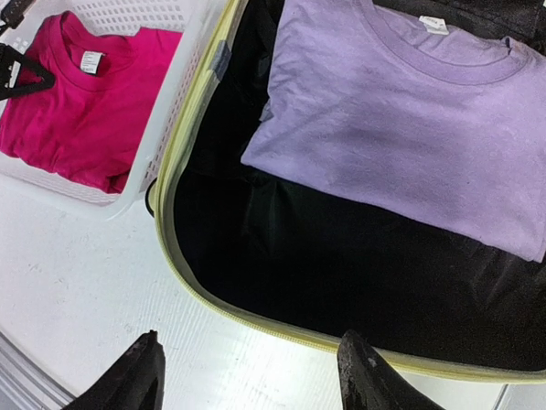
Prompt: Turning the image 90 degrees counterclockwise, in which half would the pink shirt at 90,108 land, top or bottom?
Response: bottom

Prompt: Because of the folded purple shirt at 400,126, which side of the frame is the safe lane, right or left?
Response: left

